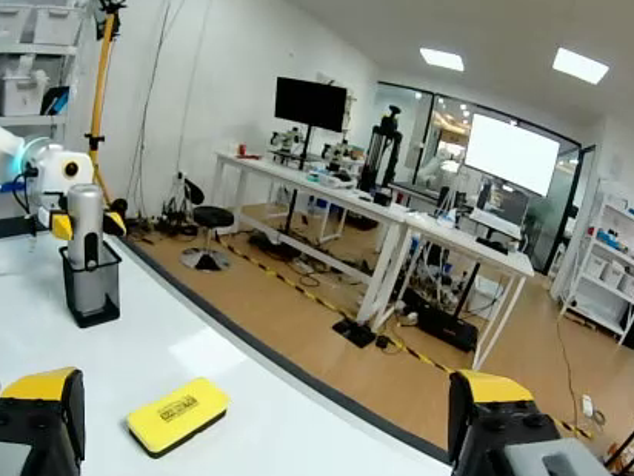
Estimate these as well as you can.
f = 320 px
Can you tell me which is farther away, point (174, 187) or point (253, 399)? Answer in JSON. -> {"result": "point (174, 187)"}
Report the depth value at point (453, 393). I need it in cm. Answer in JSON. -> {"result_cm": 9}
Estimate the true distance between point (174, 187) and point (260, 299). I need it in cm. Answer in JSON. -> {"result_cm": 153}
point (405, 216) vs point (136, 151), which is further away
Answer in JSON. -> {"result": "point (136, 151)"}
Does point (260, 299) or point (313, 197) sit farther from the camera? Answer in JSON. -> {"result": "point (313, 197)"}
